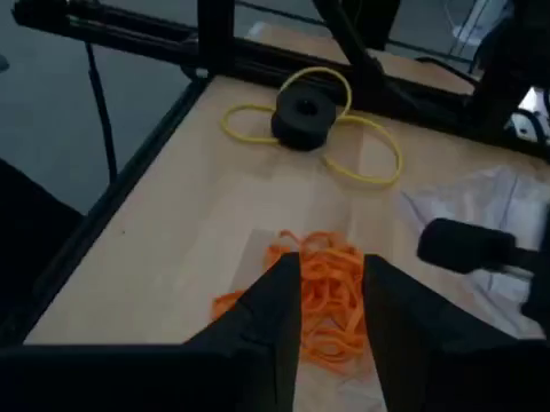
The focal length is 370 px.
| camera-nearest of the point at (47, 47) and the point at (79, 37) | The point at (79, 37). |
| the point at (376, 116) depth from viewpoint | 47.4 cm. |
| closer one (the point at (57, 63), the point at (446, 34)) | The point at (57, 63). |
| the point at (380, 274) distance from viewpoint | 8.5 cm. |
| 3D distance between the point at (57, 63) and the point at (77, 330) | 179.3 cm. |
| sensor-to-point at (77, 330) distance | 26.2 cm. |
